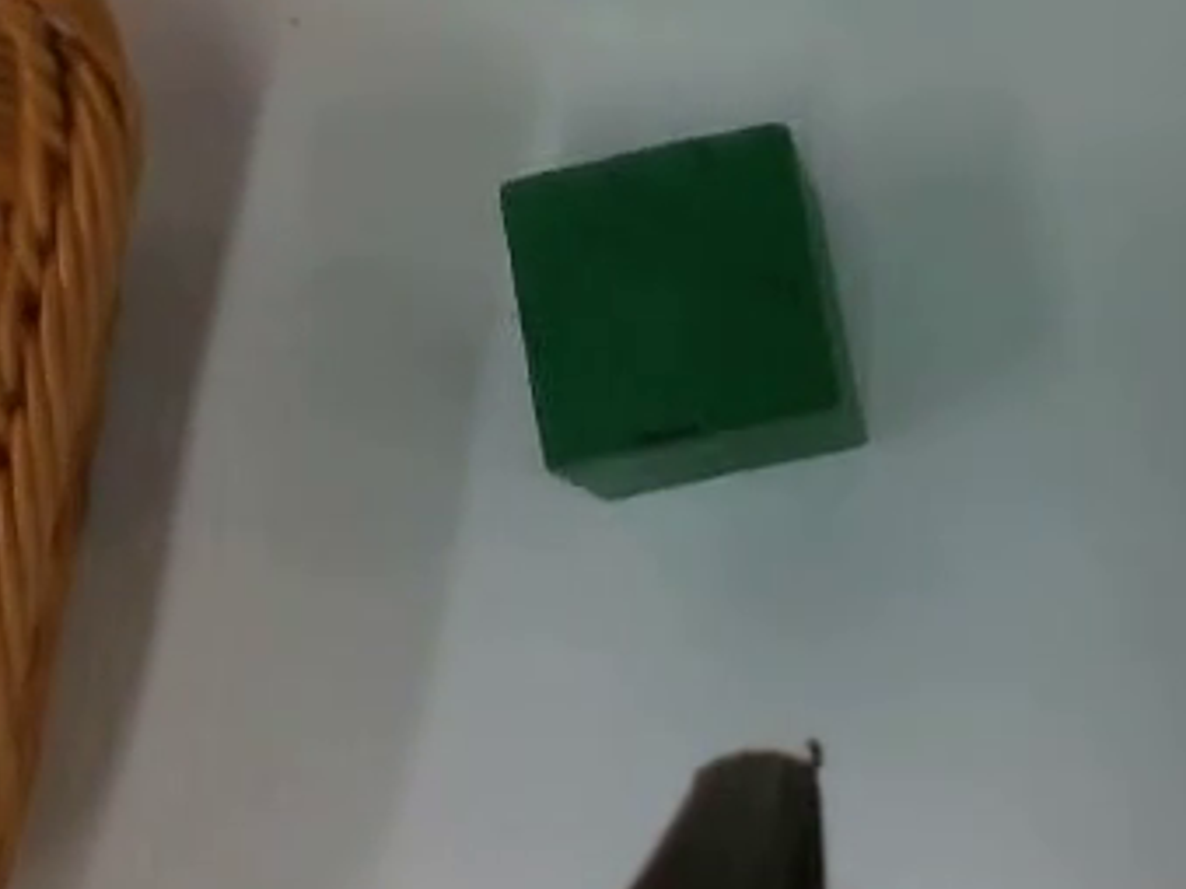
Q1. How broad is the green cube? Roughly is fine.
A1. 5 centimetres

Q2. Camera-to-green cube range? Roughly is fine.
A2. 34 centimetres

